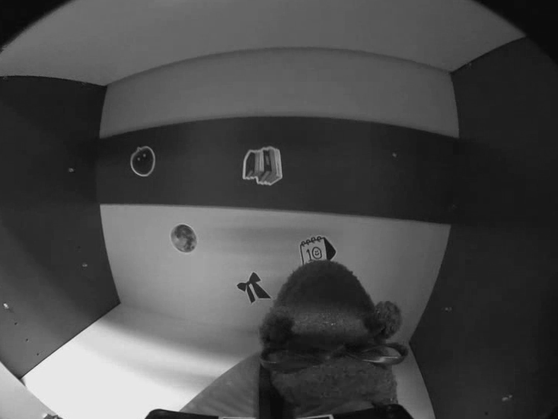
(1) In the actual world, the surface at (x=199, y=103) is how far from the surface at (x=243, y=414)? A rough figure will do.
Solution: My estimate is 34cm.
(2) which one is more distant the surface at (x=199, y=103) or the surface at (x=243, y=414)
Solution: The farther one is the surface at (x=199, y=103).
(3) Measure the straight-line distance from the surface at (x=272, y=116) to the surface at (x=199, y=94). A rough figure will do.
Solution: Roughly 11cm.
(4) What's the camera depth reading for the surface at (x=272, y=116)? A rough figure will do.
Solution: It's about 27cm away.
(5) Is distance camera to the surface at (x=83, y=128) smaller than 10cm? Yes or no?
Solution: No
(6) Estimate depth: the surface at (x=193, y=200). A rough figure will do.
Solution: That's 29cm.
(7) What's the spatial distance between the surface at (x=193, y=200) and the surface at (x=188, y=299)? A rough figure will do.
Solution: Best guess: 17cm.
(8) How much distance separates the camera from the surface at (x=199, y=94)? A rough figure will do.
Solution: 27cm or so.
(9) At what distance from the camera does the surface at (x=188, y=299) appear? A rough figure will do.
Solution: 32cm, roughly.
